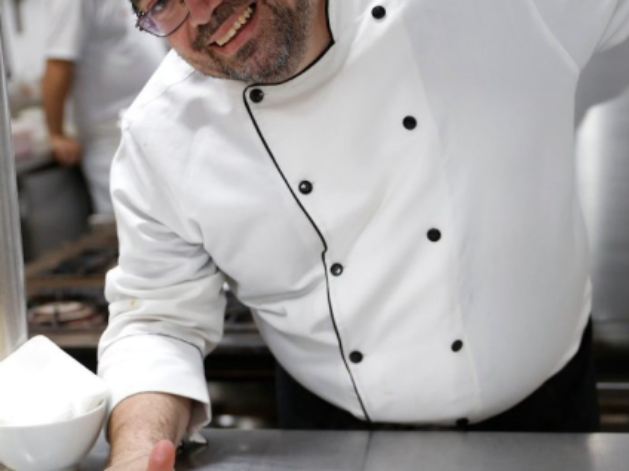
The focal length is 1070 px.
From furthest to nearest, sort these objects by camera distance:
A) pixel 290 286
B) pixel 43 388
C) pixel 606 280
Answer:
pixel 606 280 → pixel 290 286 → pixel 43 388

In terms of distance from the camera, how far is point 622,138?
2700 mm

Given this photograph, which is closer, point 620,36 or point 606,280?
point 620,36

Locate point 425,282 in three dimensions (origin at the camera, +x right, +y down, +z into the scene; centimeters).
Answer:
(18, 8, 178)

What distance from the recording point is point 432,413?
1825 millimetres

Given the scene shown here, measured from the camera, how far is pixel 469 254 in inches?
70.5

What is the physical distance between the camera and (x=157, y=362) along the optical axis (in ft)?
5.61

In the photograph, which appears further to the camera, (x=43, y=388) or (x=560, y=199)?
(x=560, y=199)

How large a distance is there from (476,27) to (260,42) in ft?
1.28

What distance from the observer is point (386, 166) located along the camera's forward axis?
5.82 feet

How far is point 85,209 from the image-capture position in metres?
5.18

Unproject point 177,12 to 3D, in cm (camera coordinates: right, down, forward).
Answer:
(-21, -34, 163)

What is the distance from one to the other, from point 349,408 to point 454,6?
72 centimetres

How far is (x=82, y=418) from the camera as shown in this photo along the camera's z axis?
1517 mm

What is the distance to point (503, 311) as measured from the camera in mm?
1822

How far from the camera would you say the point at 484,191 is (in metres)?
1.79

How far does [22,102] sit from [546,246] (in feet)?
15.1

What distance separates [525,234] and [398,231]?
225 mm

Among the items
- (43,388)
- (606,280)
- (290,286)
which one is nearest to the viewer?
(43,388)

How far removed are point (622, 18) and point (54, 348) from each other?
3.75ft

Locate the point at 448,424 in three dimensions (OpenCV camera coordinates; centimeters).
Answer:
(23, 33, 186)

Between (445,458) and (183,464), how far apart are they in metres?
0.40
